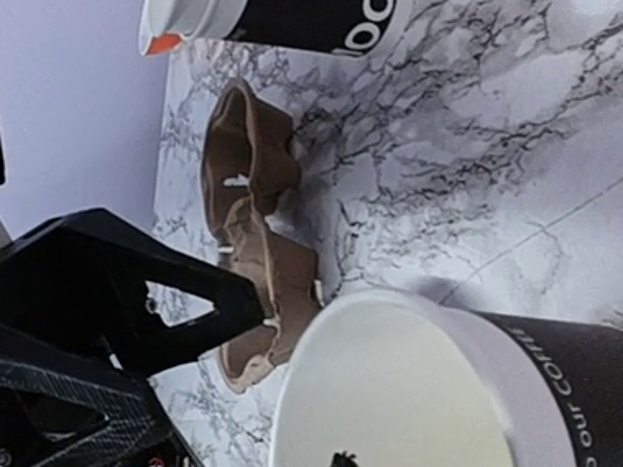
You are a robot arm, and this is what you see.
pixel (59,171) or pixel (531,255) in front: pixel (531,255)
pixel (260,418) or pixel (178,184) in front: pixel (260,418)
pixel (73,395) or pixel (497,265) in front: pixel (73,395)
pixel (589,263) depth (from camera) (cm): 18.4
